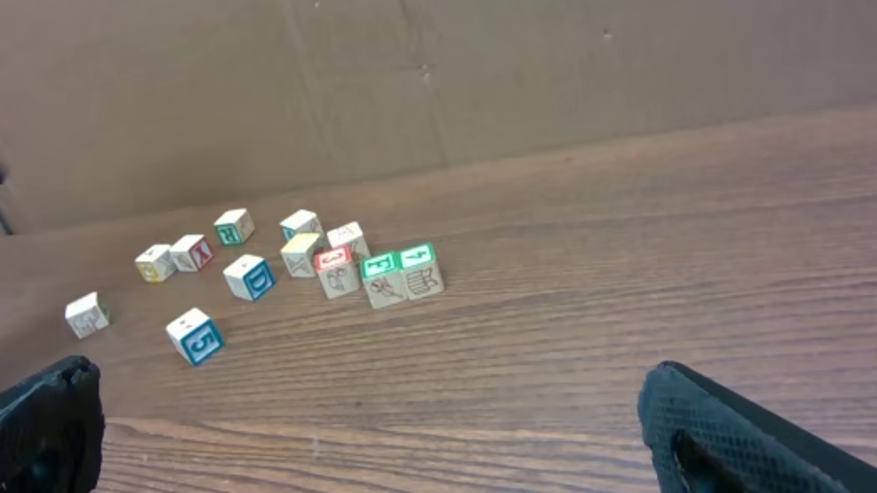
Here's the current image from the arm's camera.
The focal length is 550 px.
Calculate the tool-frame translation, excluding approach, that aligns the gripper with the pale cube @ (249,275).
left by 5.0 in and down by 8.3 in
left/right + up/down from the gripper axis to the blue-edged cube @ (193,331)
left by 6.2 in and down by 8.5 in
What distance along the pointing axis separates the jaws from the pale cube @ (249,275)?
13.9 in
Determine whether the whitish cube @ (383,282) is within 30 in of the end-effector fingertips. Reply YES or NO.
YES
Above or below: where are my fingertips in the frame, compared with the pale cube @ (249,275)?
below
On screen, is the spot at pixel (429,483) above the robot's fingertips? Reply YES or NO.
NO
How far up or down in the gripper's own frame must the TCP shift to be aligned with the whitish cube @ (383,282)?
down by 7.0 in
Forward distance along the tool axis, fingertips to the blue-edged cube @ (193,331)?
11.0 in
